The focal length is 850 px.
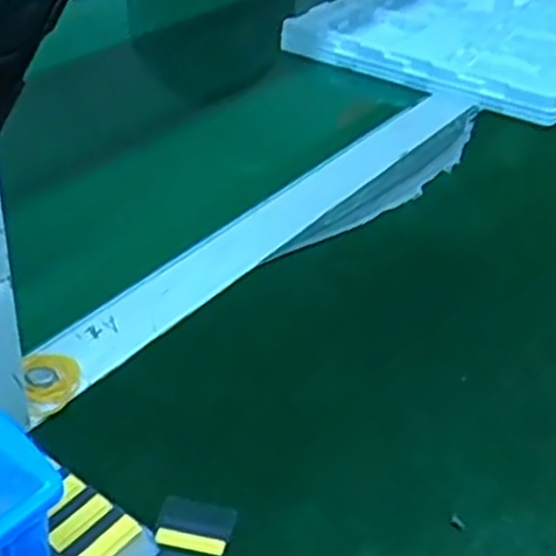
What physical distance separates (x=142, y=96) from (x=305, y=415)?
54.92 inches

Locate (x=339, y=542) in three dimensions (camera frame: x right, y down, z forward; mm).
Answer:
(28, 118, 380)

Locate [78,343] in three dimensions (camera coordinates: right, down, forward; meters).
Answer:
(-0.109, 0.036, 0.470)

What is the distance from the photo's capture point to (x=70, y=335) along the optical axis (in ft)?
1.558

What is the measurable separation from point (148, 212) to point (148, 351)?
1682 millimetres

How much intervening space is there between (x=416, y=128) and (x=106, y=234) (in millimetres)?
1616

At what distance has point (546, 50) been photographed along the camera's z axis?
0.821m

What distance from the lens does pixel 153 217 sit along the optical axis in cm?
212.4

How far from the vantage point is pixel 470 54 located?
81.3cm

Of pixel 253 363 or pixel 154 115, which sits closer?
pixel 253 363

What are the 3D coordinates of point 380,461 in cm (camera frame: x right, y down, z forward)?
(5.1, 9.1, 42.2)

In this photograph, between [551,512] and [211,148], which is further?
[211,148]

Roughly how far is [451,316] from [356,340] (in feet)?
0.215

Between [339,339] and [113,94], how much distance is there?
4.555ft

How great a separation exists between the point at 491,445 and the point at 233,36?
4.572 feet

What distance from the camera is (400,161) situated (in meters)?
0.663

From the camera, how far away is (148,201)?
208.0cm

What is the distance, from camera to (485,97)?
75.2cm

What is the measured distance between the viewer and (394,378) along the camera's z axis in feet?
1.556

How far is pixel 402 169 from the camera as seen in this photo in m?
0.652

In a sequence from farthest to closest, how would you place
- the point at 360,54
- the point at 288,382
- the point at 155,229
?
the point at 155,229 > the point at 360,54 > the point at 288,382

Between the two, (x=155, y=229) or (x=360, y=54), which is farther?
(x=155, y=229)

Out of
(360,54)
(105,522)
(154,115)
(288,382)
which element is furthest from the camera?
(154,115)
